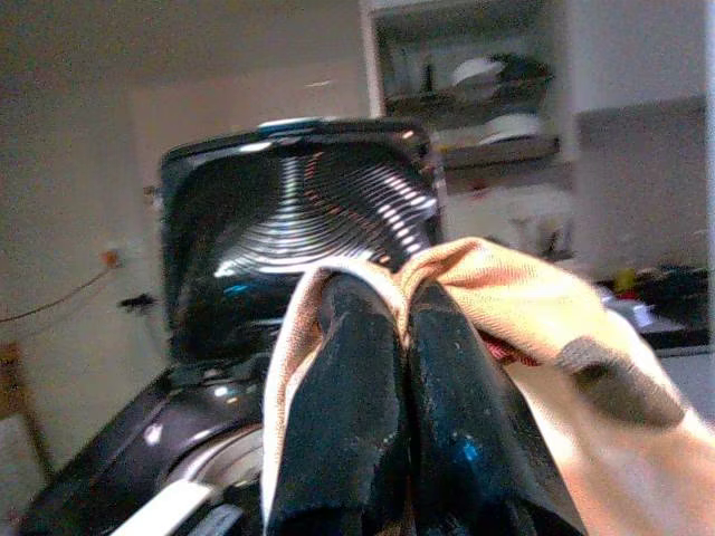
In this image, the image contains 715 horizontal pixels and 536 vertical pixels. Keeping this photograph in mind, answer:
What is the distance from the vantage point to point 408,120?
30.17 inches

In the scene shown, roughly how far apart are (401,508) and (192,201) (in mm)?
742

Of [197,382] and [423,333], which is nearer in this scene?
[423,333]

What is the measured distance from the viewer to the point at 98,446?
570mm

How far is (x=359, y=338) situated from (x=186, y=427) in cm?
72.9

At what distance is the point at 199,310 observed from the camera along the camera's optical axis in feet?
2.395

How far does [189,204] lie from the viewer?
737 mm

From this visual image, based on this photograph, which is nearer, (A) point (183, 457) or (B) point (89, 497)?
(B) point (89, 497)

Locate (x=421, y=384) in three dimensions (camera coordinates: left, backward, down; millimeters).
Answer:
(-9, -66, 18)

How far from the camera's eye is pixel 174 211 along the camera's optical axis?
0.739 metres

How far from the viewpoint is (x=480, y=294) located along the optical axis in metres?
0.098

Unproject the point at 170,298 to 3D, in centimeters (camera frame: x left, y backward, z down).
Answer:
(30.9, -74.1, 5.9)

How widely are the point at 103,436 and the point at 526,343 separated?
25.60 inches

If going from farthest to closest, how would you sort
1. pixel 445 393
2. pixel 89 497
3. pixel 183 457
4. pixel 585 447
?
pixel 183 457 → pixel 89 497 → pixel 585 447 → pixel 445 393

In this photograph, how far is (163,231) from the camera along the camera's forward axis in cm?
74.5

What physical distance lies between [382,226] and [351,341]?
652 mm

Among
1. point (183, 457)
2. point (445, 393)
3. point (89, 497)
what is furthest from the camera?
point (183, 457)

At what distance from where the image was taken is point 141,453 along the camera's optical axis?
0.603 meters

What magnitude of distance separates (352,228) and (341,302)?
636mm

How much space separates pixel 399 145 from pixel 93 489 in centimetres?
63.3

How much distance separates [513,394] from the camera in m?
0.065

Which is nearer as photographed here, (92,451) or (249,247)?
(92,451)

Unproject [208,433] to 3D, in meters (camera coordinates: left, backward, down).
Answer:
(0.245, -0.735, 0.280)
